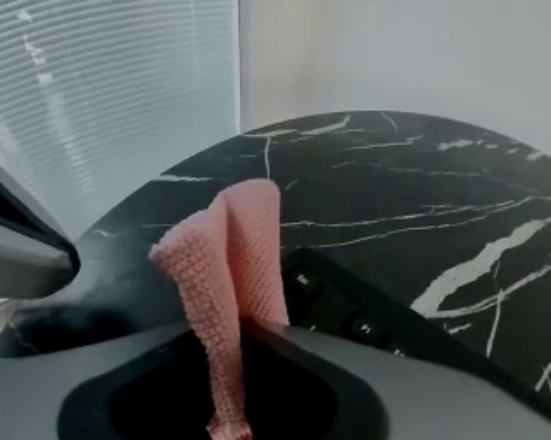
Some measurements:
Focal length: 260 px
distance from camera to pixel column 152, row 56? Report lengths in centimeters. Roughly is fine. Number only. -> 63
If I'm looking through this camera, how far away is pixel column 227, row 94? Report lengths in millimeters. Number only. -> 873
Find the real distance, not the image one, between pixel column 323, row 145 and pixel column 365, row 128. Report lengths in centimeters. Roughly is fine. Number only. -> 8
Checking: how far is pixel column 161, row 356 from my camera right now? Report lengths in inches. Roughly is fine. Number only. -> 3
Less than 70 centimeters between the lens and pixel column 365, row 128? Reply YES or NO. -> YES
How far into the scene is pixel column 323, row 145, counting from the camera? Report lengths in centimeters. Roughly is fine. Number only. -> 27
